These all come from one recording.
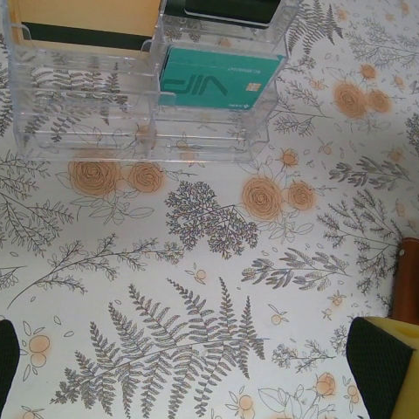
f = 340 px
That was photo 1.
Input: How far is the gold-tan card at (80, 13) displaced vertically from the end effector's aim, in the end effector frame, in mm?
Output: In the eye-in-hand camera, the up/down gap between the gripper's aim and the gold-tan card at (80, 13) is 91 mm up.
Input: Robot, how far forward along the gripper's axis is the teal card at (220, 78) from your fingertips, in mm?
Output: Along the gripper's pointing direction, the teal card at (220, 78) lies ahead of the fingertips by 206 mm.
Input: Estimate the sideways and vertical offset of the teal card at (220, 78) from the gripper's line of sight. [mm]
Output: To aim the arm at the teal card at (220, 78), jog it 32 mm to the right and 49 mm up.
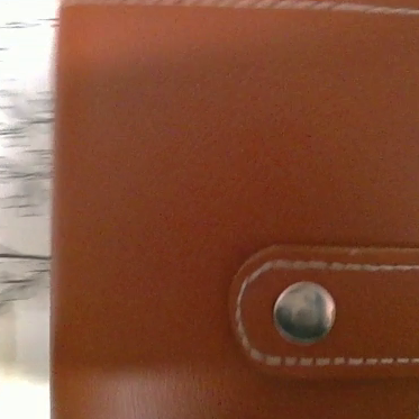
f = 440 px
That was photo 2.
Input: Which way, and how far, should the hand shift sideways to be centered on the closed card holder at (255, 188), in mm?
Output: The left-right offset of the closed card holder at (255, 188) with respect to the end effector is 7 mm to the right.
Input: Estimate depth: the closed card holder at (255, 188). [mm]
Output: The z-distance from the camera to the closed card holder at (255, 188) is 67 mm.
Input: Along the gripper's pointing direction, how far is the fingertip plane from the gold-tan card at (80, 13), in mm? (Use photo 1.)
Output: The axial distance from the jaws to the gold-tan card at (80, 13) is 179 mm.
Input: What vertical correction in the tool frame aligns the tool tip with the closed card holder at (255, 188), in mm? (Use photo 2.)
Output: In the gripper's frame, the closed card holder at (255, 188) sits relative to its pointing line, up or down, at 45 mm up.
